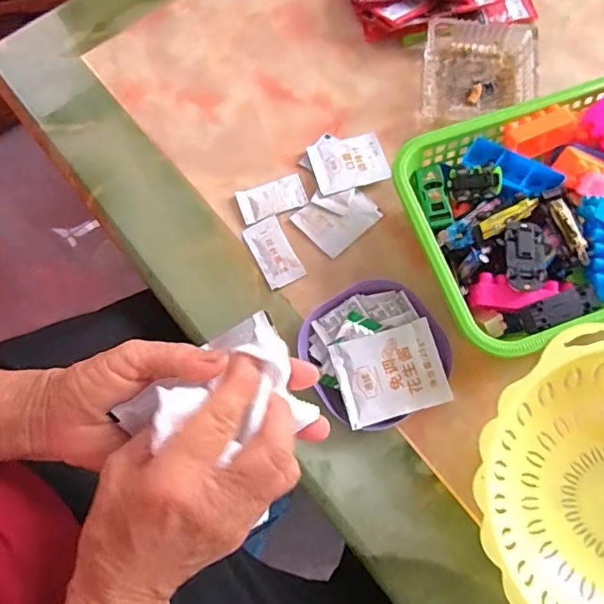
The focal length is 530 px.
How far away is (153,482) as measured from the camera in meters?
0.25

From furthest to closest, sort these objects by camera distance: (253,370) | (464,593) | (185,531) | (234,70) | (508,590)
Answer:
(234,70) > (464,593) > (508,590) > (253,370) > (185,531)

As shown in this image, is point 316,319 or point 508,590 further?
point 316,319

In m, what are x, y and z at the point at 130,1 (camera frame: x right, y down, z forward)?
(-0.216, -0.378, 0.665)

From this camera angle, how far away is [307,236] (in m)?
0.56

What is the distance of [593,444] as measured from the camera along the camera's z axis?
1.513 feet

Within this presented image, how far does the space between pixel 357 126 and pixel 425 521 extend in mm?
418

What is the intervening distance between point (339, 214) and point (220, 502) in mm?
365

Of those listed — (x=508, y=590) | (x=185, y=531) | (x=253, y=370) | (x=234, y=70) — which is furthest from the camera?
(x=234, y=70)

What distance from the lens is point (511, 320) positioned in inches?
18.96

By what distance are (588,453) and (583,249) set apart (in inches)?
6.94

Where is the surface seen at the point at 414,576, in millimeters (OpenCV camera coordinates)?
(97, 238, 460)

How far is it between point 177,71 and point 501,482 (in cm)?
55.6

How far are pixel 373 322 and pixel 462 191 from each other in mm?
146

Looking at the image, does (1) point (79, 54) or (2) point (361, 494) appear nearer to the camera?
(2) point (361, 494)

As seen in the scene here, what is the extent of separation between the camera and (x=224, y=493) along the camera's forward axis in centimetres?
25.8

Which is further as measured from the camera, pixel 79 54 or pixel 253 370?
pixel 79 54

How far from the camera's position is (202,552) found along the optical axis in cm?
26.5

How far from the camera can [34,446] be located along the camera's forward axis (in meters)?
0.30

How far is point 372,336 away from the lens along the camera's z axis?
0.50 meters

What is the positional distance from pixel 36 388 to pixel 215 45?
49.4cm

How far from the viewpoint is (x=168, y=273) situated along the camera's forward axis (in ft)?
1.81

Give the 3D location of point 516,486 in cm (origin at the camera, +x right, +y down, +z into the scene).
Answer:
(18.2, 15.6, 44.9)
